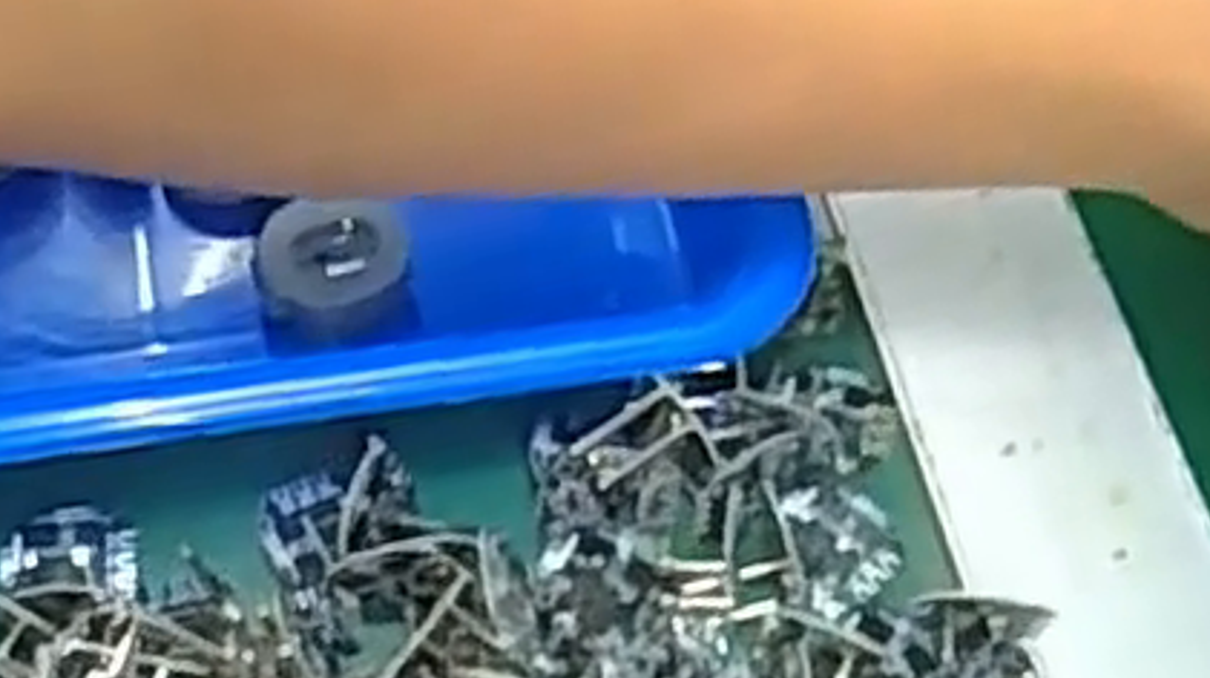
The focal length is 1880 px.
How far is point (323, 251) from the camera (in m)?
0.35
